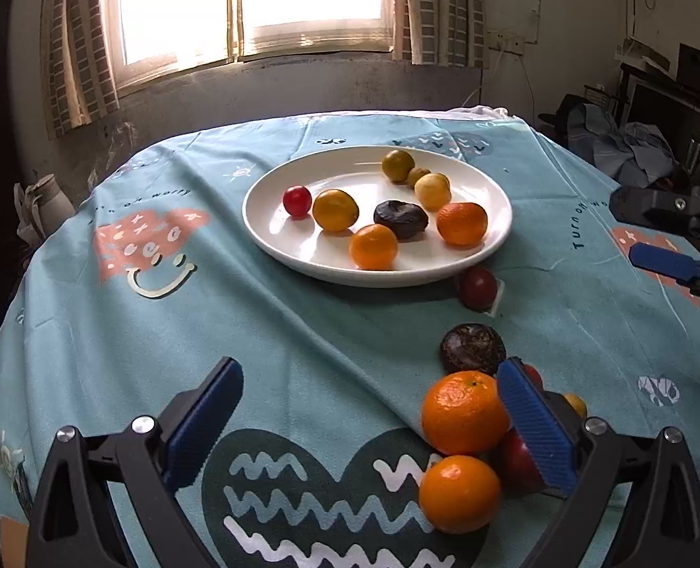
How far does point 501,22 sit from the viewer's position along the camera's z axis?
81.6 cm

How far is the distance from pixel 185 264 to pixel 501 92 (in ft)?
4.265

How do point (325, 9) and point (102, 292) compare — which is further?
point (325, 9)

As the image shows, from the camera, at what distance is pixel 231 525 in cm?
11.8

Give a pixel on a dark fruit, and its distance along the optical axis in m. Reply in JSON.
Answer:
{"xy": [401, 219], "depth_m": 0.259}

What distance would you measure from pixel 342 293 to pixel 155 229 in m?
0.227

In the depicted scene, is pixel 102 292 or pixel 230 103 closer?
pixel 102 292

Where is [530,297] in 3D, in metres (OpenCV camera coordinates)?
(0.141, 0.012, 0.220)

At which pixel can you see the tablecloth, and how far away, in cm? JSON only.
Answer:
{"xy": [317, 334], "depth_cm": 20.6}

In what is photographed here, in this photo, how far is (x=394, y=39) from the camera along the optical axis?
0.793m

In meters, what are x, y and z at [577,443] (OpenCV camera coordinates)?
(0.057, 0.042, 0.058)

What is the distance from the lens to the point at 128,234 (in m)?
0.296

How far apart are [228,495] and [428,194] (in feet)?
0.964

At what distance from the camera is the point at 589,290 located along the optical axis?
0.216 meters

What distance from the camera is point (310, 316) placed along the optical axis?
21.6 cm

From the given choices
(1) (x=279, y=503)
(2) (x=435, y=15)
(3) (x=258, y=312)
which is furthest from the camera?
(2) (x=435, y=15)

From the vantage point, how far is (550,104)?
1.032 meters

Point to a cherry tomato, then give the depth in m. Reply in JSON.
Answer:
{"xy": [297, 201], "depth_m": 0.292}

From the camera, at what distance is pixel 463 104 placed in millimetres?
950

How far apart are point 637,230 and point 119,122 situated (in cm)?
145.2
